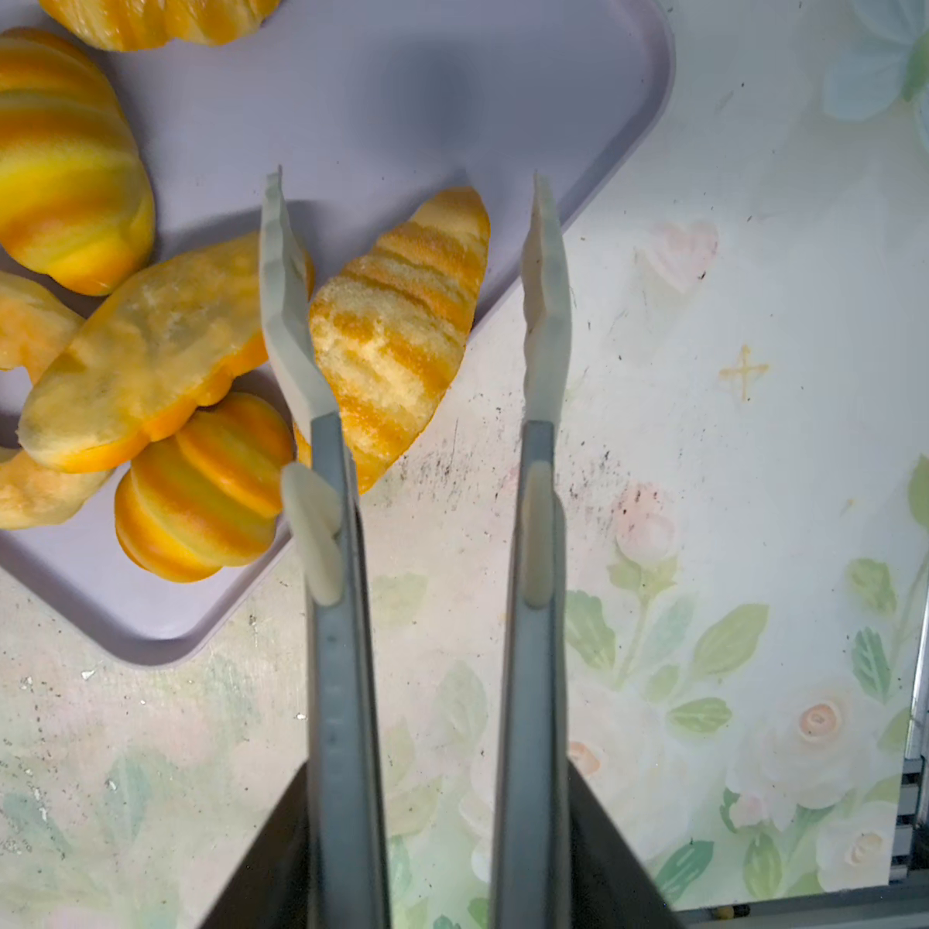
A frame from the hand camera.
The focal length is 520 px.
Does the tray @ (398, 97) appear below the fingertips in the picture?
No.
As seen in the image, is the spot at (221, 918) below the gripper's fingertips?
Yes.
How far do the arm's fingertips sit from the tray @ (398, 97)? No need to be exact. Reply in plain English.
The Euclidean distance from the gripper fingertips to the tray @ (398, 97) is 258 mm.
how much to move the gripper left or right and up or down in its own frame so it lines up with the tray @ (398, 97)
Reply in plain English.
The in-plane displacement from the gripper axis to the tray @ (398, 97) amounts to 11 mm to the left and 128 mm up.
